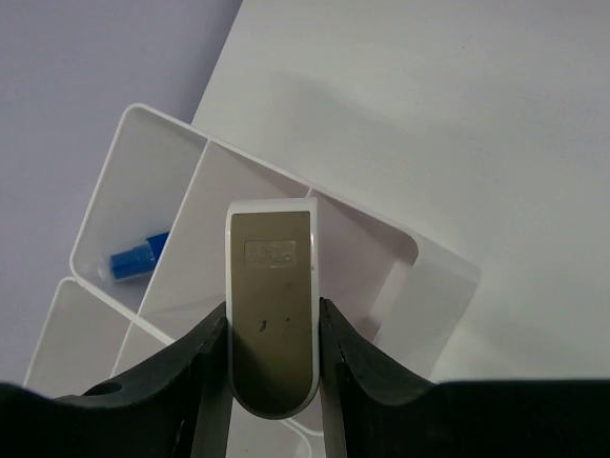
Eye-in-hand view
Query: Quick one: depth of the white compartment box seen at (203, 160)?
A) 7.5 inches B) 13.2 inches
Result: A
Query: What is the maximum extent of the tan-grey block seen at (271, 305)?
A) 0.8 inches B) 2.5 inches C) 1.4 inches D) 4.5 inches
Result: B
Query: The tan-grey block seen at (271, 305) width?
A) 9.9 inches B) 1.1 inches C) 2.2 inches D) 4.7 inches
Result: B
